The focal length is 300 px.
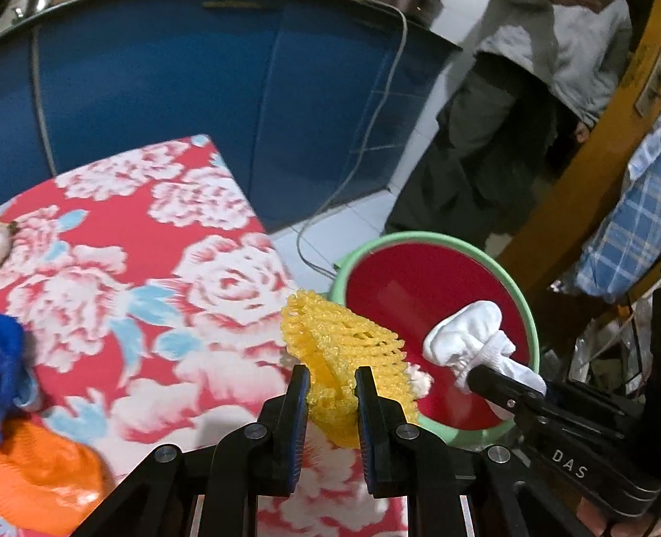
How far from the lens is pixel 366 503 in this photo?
0.445 feet

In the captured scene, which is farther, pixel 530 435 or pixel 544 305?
pixel 544 305

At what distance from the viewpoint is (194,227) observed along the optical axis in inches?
9.59

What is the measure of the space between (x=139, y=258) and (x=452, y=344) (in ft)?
0.80

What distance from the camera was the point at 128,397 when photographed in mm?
140

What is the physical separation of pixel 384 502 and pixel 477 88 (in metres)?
0.89

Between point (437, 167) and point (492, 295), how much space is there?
0.61 meters

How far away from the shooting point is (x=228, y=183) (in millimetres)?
293

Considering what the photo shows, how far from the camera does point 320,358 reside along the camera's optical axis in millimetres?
127

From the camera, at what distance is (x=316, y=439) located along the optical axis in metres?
0.16

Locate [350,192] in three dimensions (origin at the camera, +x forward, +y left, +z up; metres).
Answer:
(1.162, -0.079, 0.304)

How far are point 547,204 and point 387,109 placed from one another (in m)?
0.63

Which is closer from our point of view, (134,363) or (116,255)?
(134,363)

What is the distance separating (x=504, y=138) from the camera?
2.270 feet

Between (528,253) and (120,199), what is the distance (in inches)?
30.46

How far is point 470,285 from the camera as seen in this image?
0.36 metres

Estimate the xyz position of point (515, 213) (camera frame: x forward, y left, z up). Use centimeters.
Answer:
(79.7, -57.7, 18.6)

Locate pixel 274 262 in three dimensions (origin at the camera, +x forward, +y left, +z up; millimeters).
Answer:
(238, 45, 5)

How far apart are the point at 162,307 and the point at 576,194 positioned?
0.69 meters

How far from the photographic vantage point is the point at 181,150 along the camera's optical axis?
32.0 centimetres

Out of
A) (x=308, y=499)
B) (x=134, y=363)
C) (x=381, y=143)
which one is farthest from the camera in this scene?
(x=381, y=143)

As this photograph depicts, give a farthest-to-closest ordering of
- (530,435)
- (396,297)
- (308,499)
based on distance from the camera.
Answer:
(396,297), (308,499), (530,435)

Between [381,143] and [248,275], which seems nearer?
[248,275]
